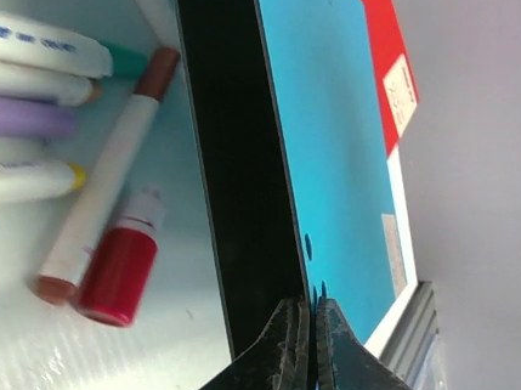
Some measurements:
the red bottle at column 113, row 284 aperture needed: 20 millimeters.
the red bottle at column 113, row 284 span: 56 millimeters.
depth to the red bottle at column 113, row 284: 189 millimeters.
